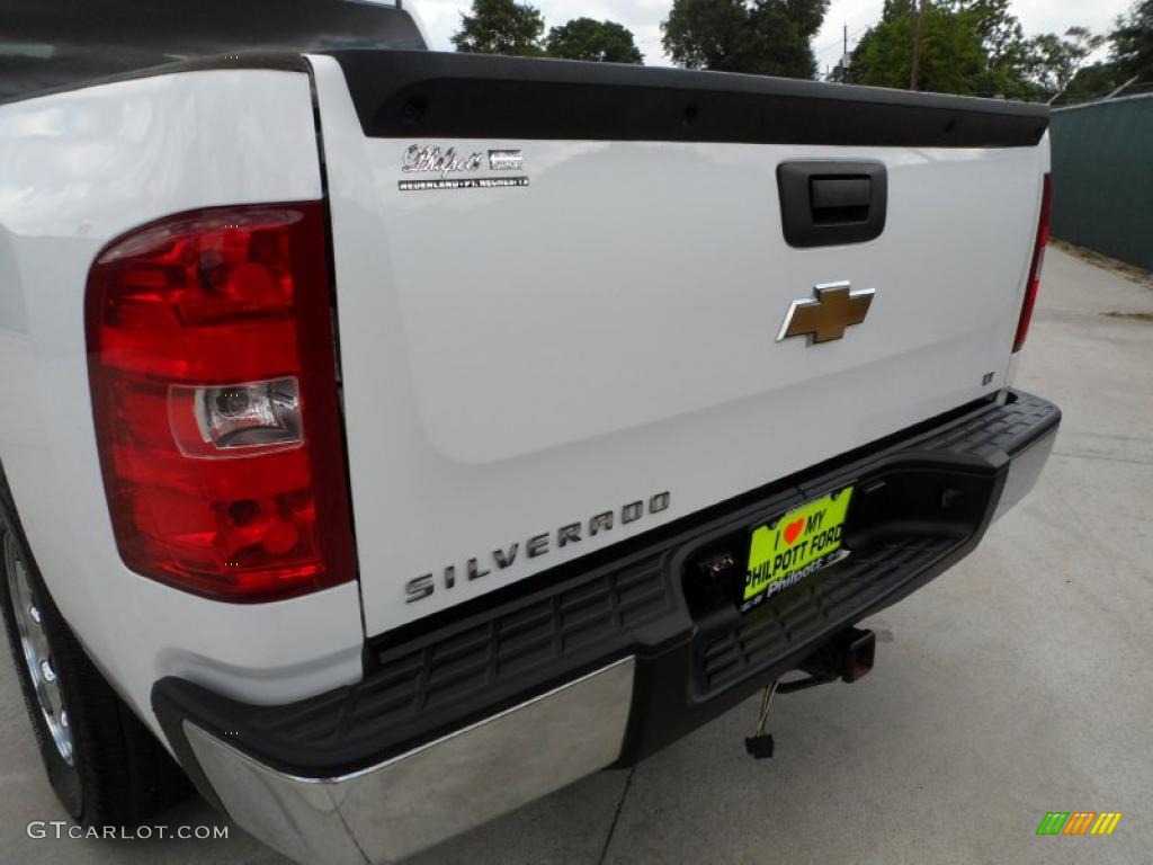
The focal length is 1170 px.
closest to lens, the license plate located at (795, 546) or the tail light lens located at (221, 402) = The tail light lens
closest to lens, point (896, 275) or point (127, 561) = Point (127, 561)
closest to lens, point (219, 531) or point (747, 403) = Point (219, 531)
estimated depth of the black tailgate handle located at (831, 202) = 2.0 meters
